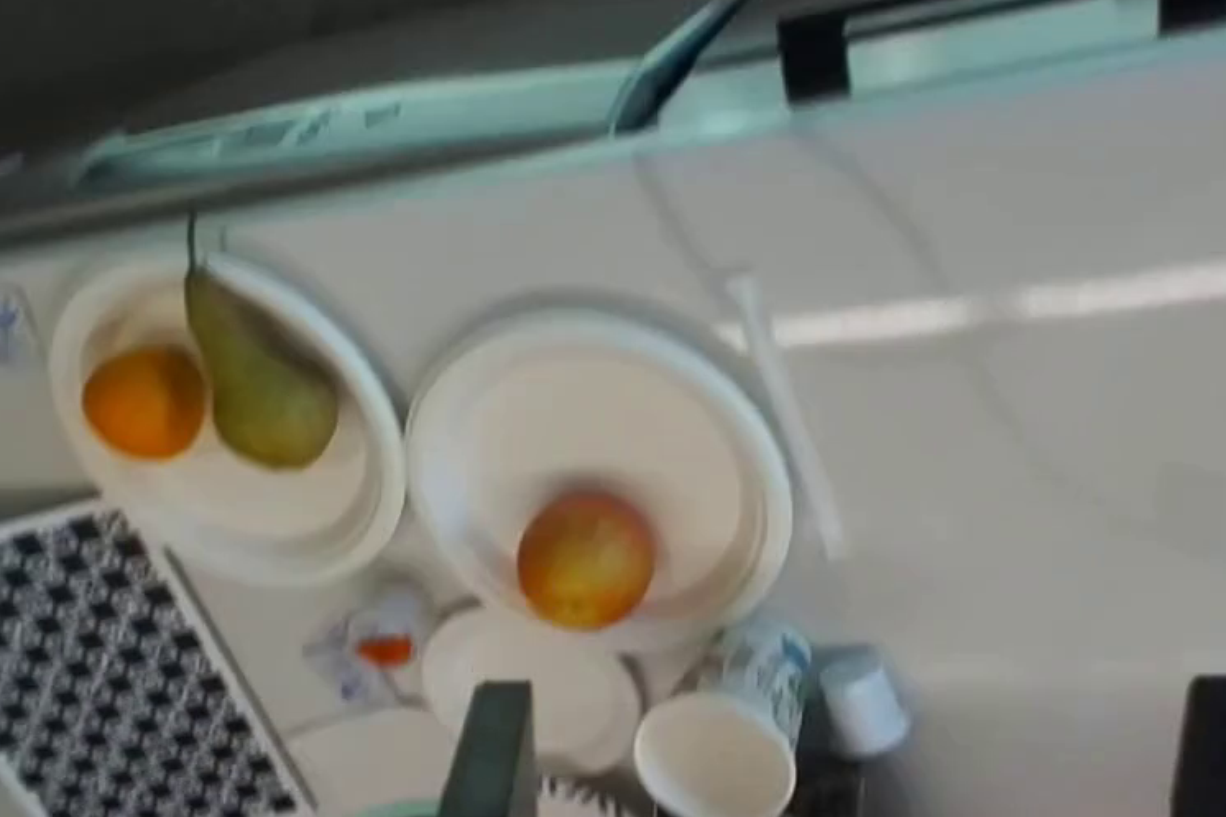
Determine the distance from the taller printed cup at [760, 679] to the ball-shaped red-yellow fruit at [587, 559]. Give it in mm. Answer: about 114 mm
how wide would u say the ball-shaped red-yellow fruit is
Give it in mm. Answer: about 82 mm
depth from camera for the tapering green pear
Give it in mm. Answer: about 678 mm
